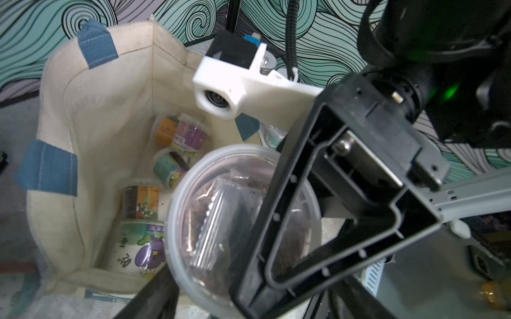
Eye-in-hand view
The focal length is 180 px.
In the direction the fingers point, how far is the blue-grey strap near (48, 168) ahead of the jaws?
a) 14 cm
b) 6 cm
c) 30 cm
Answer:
b
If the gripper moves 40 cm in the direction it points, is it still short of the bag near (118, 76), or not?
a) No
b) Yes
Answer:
a
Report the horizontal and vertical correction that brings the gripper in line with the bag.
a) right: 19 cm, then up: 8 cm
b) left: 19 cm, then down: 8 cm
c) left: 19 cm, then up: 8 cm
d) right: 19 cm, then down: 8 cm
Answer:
c
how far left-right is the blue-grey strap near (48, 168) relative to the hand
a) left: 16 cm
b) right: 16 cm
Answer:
a
